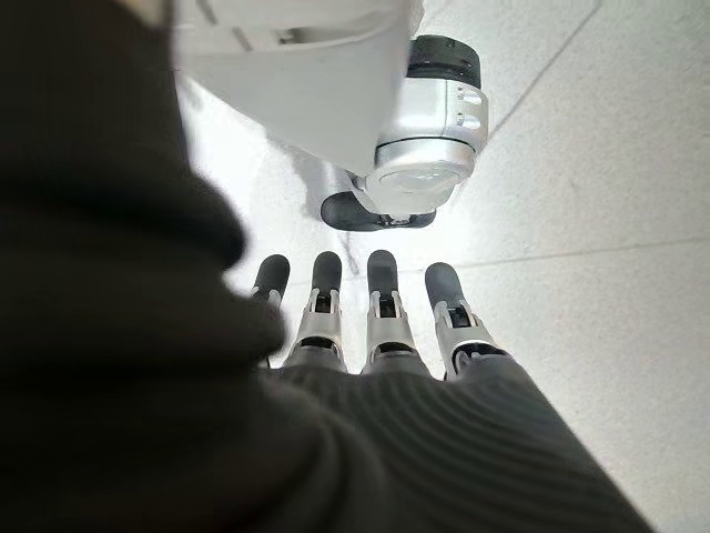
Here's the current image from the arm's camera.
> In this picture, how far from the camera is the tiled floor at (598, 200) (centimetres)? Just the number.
44.1
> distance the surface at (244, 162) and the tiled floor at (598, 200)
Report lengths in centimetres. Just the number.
51.7
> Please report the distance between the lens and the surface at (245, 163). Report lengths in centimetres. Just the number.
53.9
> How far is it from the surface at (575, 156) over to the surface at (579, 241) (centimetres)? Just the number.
11.6
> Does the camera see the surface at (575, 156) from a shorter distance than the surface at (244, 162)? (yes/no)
yes
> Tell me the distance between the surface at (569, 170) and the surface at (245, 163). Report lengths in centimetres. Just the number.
47.3
